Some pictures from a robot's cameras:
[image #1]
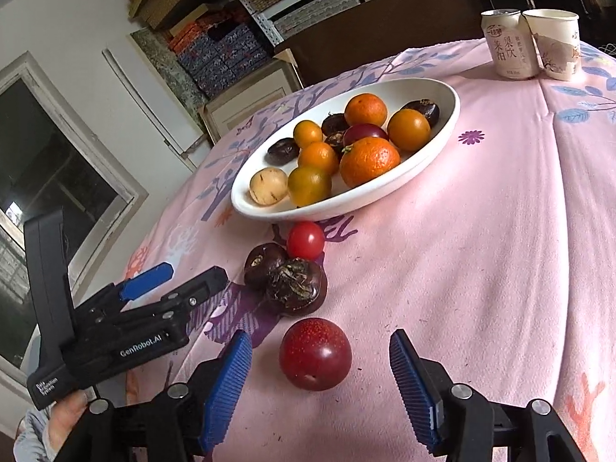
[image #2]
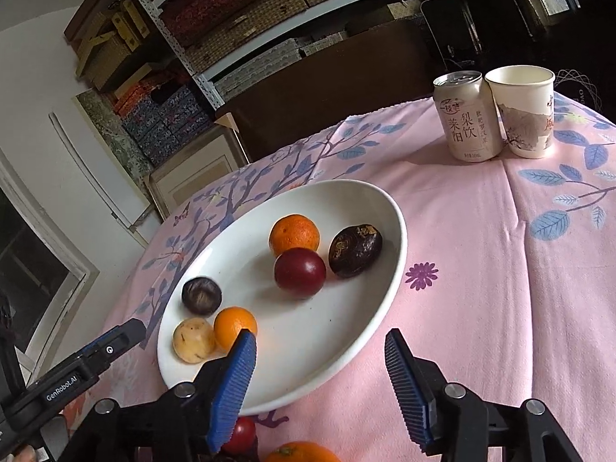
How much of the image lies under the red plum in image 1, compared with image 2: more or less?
Less.
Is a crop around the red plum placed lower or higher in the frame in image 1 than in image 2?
Lower.
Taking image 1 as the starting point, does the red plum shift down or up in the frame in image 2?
Up.
